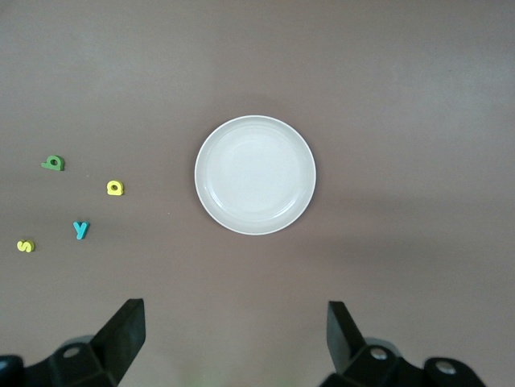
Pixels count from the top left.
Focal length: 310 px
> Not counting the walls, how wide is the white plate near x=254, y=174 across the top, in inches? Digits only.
7.4
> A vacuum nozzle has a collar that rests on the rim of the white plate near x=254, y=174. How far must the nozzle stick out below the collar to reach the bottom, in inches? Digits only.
0.8
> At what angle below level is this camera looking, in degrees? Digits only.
78
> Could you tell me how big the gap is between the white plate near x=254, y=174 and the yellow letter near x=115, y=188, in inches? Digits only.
5.1
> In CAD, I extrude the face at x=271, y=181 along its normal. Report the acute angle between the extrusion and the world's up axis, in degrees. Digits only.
1
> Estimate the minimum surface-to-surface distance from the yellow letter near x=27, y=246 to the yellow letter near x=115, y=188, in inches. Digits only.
6.8
